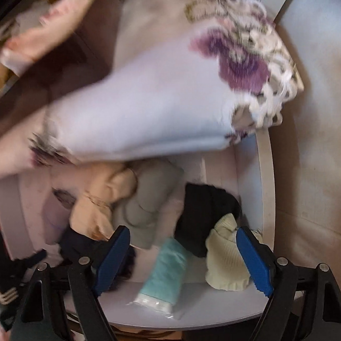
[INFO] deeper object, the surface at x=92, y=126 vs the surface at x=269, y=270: surface at x=92, y=126
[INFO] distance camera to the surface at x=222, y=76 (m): 0.098
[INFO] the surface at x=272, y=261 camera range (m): 0.063
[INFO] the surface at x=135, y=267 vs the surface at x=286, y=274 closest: surface at x=286, y=274
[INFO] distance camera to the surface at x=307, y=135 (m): 0.147
